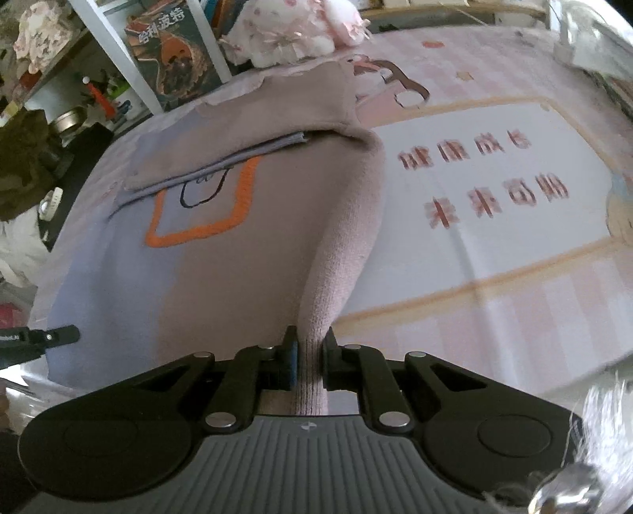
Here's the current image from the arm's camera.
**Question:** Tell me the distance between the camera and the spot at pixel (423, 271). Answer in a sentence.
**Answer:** The spot at pixel (423, 271) sits 18.4cm from the camera.

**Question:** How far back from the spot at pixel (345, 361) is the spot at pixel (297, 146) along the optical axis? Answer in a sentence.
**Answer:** With the spot at pixel (345, 361) set to zero depth, the spot at pixel (297, 146) sits at 17.6cm.

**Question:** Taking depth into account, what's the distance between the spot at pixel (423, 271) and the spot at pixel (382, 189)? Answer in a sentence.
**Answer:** The spot at pixel (423, 271) and the spot at pixel (382, 189) are 6.9cm apart.

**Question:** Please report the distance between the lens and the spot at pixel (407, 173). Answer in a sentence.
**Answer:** The camera is separated from the spot at pixel (407, 173) by 22.8cm.

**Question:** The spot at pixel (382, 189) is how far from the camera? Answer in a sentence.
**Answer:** The picture puts the spot at pixel (382, 189) at a depth of 21.2cm.

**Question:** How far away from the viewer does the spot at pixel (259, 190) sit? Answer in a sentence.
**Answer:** Relative to the camera, the spot at pixel (259, 190) sits at a depth of 24.9cm.

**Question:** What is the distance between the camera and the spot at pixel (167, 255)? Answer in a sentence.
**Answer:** The spot at pixel (167, 255) lies at roughly 24.3cm from the camera.

